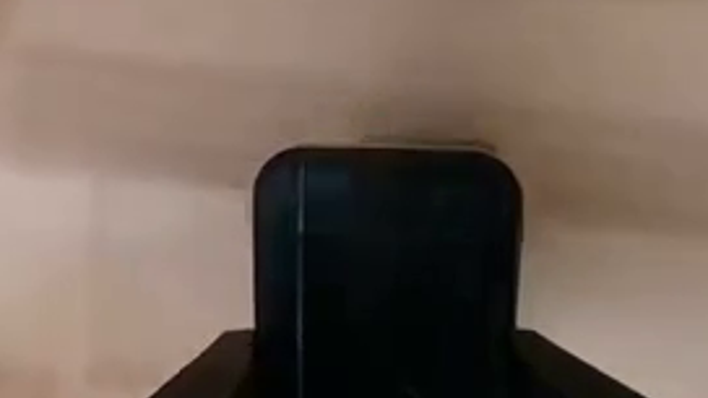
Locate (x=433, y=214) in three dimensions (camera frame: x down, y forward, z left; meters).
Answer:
(0.002, 0.095, -0.009)

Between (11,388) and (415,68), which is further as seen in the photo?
(11,388)

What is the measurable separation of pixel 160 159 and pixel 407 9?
62mm

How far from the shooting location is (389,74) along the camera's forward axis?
0.173m

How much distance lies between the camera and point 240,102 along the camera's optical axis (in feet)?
0.586

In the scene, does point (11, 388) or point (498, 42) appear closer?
point (498, 42)

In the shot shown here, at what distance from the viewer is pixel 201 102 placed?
0.180m

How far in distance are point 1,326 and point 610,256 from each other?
137 mm

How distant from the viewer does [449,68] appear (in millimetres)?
171

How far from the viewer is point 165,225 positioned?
7.26 inches

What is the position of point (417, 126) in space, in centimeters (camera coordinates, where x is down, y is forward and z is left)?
(-1.5, 17.4, -1.3)

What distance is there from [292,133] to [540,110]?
5.1 centimetres

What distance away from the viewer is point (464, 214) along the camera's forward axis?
95mm

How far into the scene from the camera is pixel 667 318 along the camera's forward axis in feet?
0.560

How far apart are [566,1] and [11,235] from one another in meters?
0.131

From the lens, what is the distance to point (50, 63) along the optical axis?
184 mm

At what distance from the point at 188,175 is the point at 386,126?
44 mm

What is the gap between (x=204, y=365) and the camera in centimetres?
9.0

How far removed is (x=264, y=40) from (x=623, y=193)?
0.079m

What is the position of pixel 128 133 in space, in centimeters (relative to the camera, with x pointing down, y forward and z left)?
(-1.4, 18.3, 4.9)
